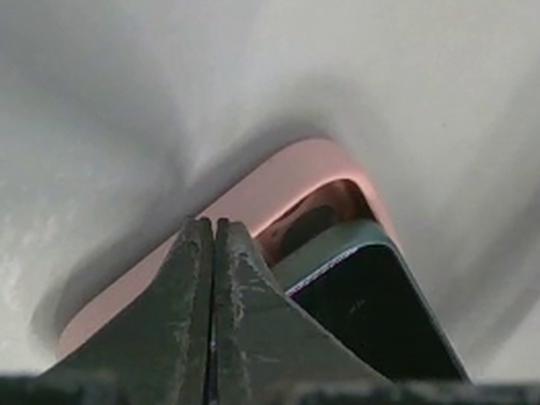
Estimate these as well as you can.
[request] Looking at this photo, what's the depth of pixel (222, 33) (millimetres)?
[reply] Roughly 135 mm
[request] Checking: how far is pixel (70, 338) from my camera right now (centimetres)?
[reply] Roughly 16.5 cm
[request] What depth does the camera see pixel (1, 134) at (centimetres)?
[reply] Roughly 12.2 cm
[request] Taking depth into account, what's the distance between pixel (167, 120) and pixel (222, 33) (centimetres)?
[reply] Roughly 1.8 cm
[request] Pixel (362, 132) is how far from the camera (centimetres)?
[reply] Roughly 17.9 cm
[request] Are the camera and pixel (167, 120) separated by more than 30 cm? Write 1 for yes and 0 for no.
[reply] 0
